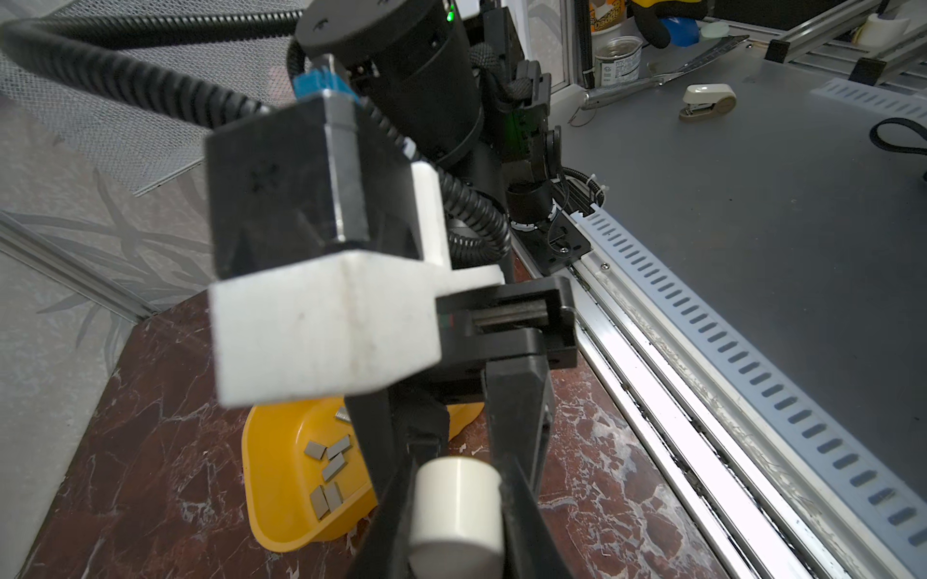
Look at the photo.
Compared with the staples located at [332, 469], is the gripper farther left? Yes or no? No
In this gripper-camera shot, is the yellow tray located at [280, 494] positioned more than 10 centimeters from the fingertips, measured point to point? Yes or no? Yes
